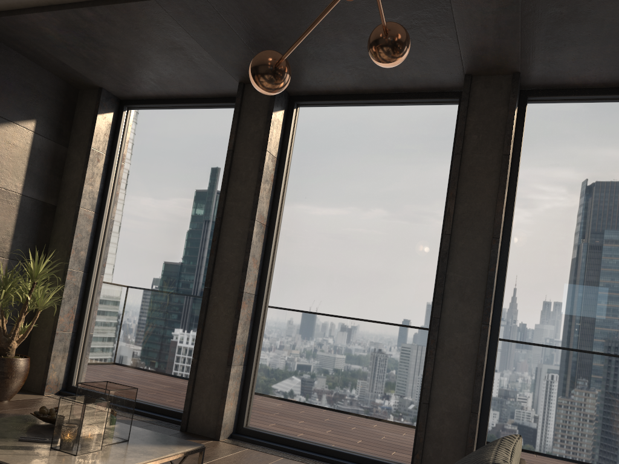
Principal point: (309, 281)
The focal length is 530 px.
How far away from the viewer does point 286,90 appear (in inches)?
183

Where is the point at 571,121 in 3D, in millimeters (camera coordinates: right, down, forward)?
(1912, -1166, 3894)

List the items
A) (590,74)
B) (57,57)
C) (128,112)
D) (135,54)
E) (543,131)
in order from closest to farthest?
(590,74) → (543,131) → (135,54) → (57,57) → (128,112)

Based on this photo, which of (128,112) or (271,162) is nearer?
(271,162)

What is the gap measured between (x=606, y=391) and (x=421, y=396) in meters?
1.23

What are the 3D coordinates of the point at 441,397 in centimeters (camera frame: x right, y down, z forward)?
(92, 81, 371)

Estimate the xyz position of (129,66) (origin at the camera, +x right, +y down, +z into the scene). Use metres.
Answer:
(-1.57, -1.87, 4.66)

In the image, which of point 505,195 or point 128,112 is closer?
point 505,195

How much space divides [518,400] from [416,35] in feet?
8.52

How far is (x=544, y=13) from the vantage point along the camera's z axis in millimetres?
3102

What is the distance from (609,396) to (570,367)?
11.5 inches

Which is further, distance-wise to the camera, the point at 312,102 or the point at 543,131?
the point at 312,102

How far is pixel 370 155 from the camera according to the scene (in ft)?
14.5

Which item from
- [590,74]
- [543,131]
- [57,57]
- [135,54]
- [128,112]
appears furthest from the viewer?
[128,112]

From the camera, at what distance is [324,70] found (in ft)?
13.8

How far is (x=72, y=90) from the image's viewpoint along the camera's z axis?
5304 millimetres

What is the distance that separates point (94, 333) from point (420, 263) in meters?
3.22

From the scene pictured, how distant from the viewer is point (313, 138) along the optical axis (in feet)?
15.2

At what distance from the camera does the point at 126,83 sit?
5.04 metres

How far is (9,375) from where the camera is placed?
439cm

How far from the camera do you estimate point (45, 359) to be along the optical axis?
5.06 meters

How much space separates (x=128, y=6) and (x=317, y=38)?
133 centimetres

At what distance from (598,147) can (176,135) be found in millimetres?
3658
